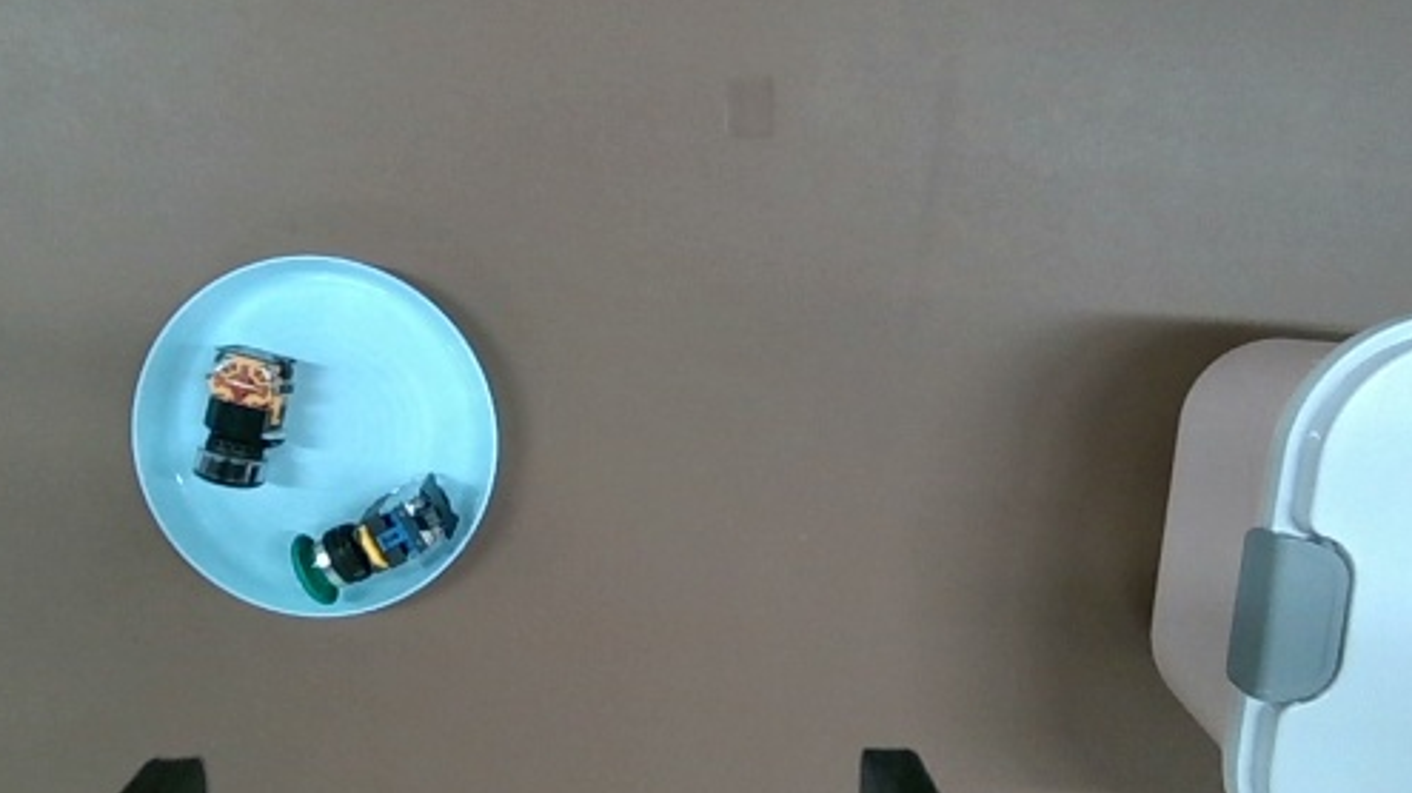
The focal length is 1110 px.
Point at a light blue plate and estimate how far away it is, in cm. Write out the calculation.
Pixel: (389, 397)
Endpoints: (132, 437), (497, 437)
Size in the image = 497 - 132 = 365 px
Real size ~ 18.6 cm
Depth = focal length * real size / size in the image = 1110 * 18.6 / 365 = 56.6 cm
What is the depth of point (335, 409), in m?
0.570
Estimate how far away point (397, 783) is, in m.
0.597
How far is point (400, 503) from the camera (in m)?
0.543
